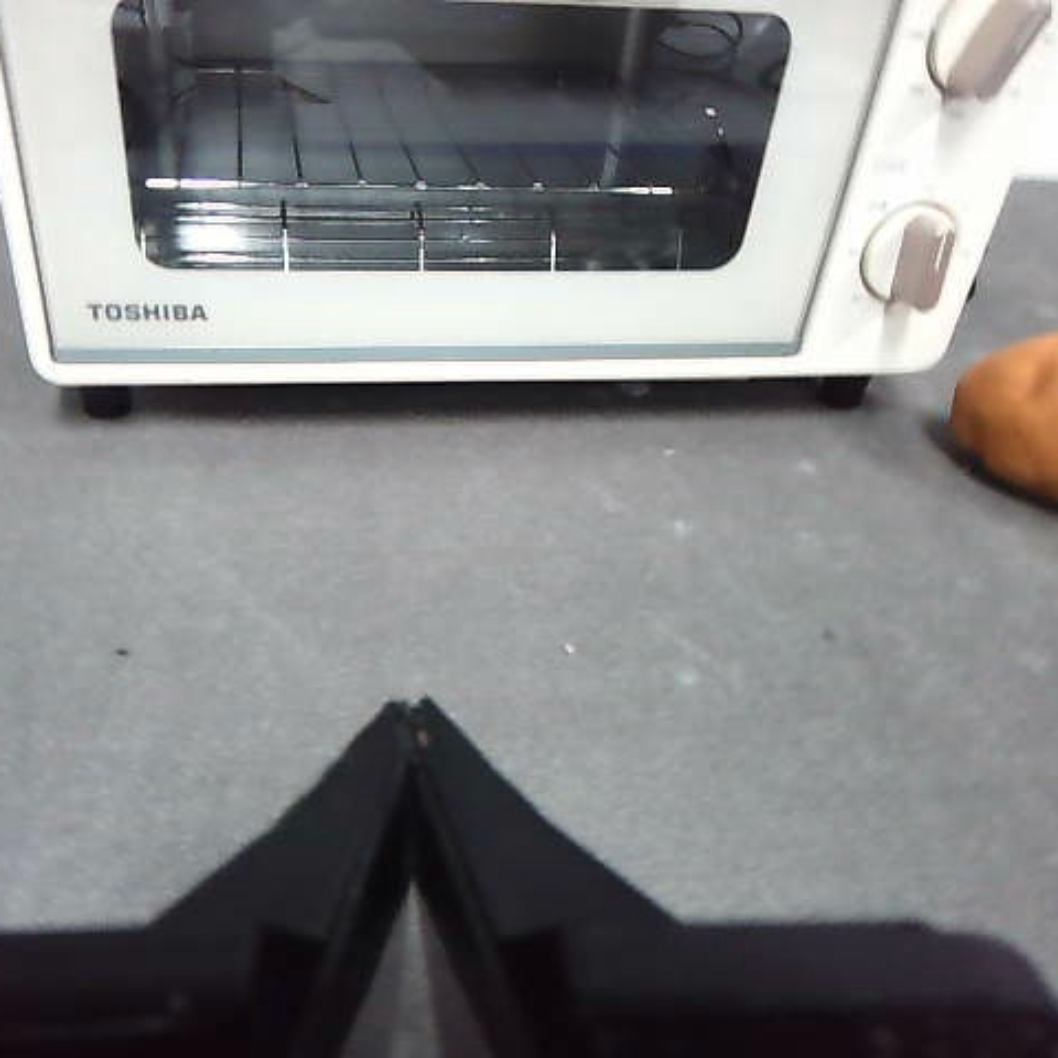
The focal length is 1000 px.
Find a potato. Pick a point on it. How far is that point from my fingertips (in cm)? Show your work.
Where the fingertips would meet: pixel (416, 770), depth ≈ 12.3 cm
Potato: pixel (1037, 419), depth ≈ 37.0 cm
Forward = object depth - fingertip depth = 37.0 - 12.3 = 24.7 cm
Right of the fingertips ≈ 23.0 cm
Down from the fingertips ≈ -7.0 cm
Straight-line distance = √(forward² + right² + down²) = √(24.7² + 23.0² + (-7.0)²) = 34.5 cm
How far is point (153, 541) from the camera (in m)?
0.34
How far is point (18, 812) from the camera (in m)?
0.25
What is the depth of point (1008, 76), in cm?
33.5
